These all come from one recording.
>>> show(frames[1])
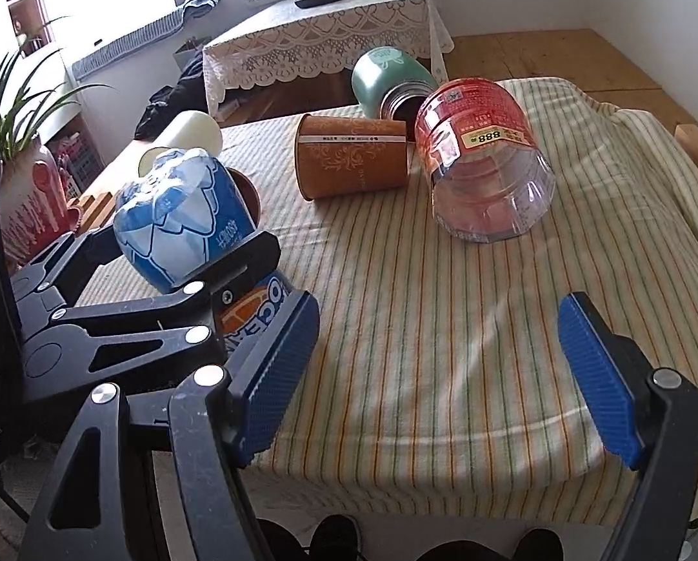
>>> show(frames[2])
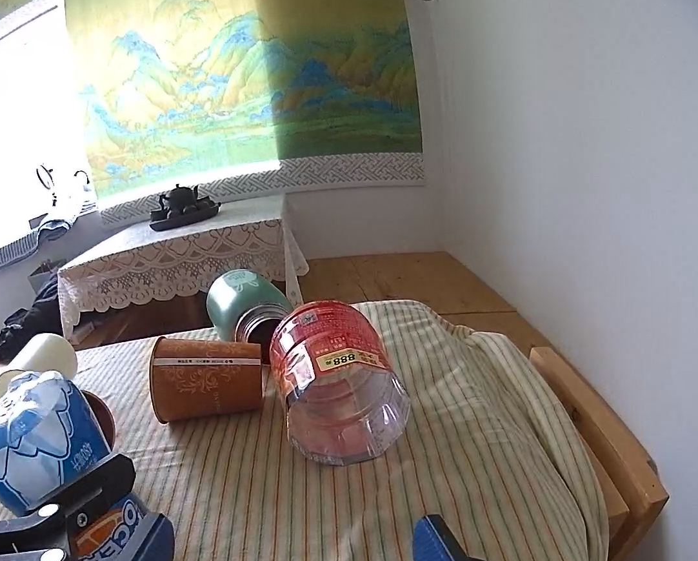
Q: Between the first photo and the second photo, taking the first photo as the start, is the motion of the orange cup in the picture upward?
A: No
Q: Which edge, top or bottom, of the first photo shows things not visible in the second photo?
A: Bottom
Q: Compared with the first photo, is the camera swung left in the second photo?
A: No
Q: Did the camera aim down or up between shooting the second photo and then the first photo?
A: Down
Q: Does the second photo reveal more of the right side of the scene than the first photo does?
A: Yes
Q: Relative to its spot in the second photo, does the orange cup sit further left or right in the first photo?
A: Right
